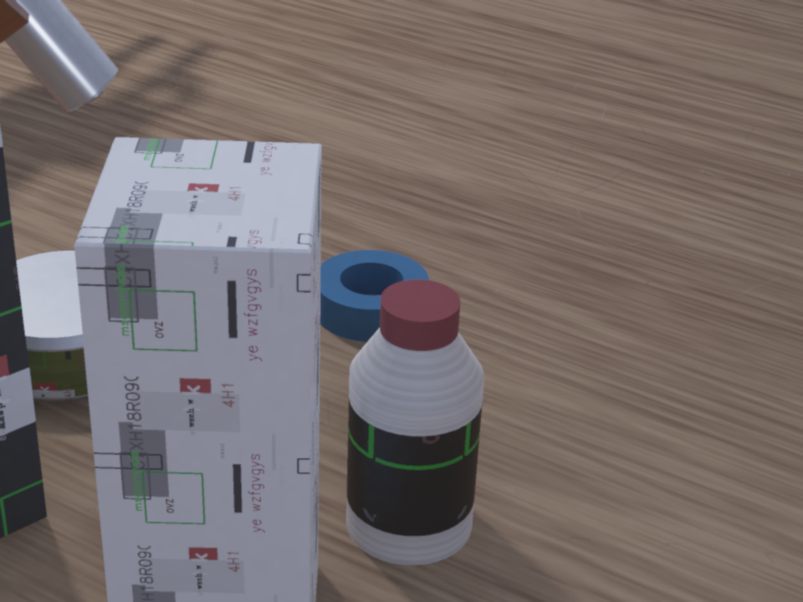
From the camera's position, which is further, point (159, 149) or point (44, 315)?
point (44, 315)

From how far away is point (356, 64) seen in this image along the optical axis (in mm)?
1010

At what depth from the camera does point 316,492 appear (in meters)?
0.534

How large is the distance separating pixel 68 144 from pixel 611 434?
407 millimetres

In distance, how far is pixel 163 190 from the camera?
448mm

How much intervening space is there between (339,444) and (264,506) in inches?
6.95

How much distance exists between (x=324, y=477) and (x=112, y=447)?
0.181 m

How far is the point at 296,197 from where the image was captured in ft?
1.466

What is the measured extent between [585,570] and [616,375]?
140 mm

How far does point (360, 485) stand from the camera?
1.878 feet

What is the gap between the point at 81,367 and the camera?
654 millimetres

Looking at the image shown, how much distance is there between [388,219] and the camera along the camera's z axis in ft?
2.699

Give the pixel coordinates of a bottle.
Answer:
(413, 429)

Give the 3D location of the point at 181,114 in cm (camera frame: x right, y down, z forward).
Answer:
(-14.1, -11.9, 93.0)

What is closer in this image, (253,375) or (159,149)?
(253,375)

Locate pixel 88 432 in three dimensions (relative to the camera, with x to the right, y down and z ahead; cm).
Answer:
(-13.9, 5.8, 64.6)

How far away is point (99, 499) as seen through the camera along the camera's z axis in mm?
468

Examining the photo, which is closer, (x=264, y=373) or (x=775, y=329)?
(x=264, y=373)
